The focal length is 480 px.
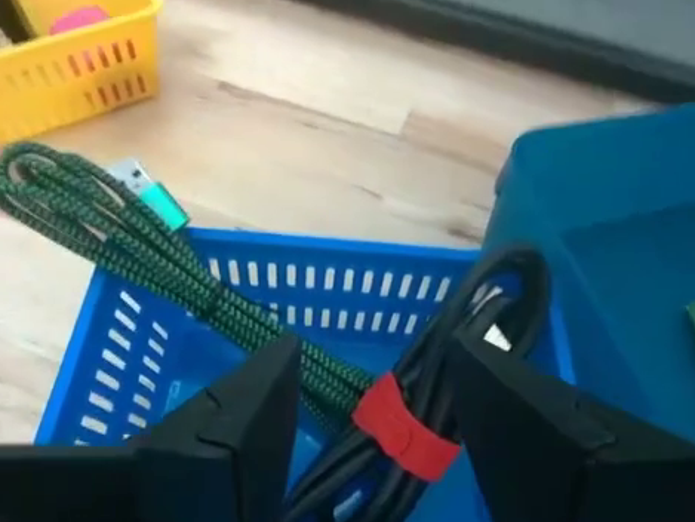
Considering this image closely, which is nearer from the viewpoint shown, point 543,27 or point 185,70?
point 185,70

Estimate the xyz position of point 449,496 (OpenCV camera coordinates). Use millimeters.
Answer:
(38, 88, 179)

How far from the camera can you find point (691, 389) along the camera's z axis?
210mm

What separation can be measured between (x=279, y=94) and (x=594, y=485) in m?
0.271

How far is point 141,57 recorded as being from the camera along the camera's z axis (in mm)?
246

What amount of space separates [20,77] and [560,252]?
24.4 centimetres

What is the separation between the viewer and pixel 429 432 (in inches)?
5.53

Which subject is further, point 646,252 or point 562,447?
point 646,252

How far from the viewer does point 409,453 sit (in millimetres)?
141

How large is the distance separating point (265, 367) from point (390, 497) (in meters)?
0.084

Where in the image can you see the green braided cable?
(137, 249)

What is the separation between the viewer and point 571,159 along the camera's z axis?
0.204m

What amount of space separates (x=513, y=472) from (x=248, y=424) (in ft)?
0.145

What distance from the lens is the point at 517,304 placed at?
0.506 feet

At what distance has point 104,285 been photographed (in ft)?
0.495

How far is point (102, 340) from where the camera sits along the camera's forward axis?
15.0 cm

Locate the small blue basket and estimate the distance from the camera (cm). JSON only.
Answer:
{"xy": [151, 365], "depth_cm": 18.1}

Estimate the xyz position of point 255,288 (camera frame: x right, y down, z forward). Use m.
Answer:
(-0.035, 0.010, 0.181)

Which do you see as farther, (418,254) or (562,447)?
(418,254)
